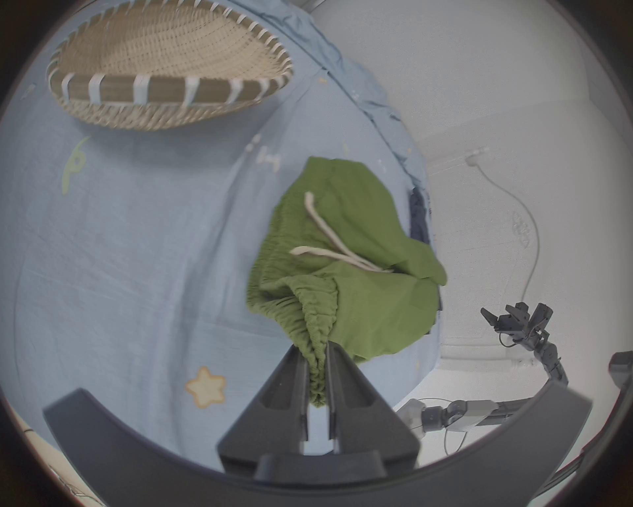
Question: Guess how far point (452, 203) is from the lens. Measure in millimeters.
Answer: about 943mm

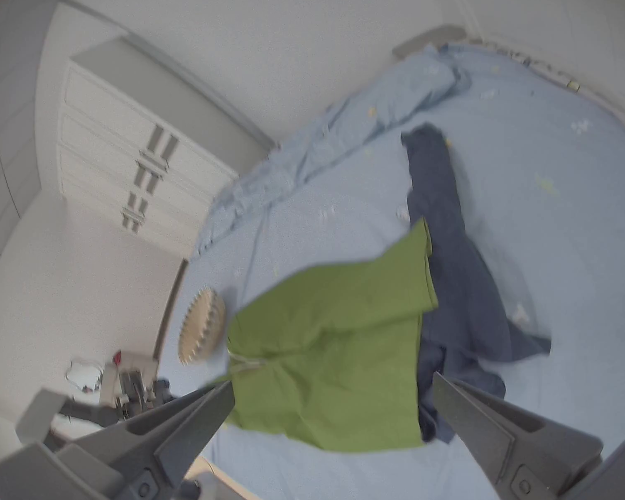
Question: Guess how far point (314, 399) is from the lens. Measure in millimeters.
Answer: about 298mm

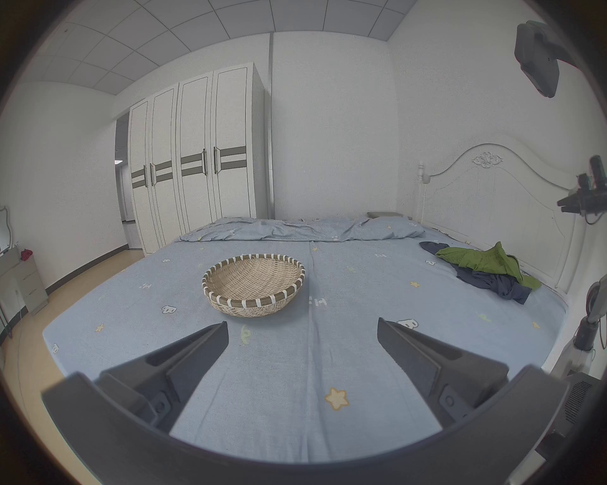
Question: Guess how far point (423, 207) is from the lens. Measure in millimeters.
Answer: about 1277mm

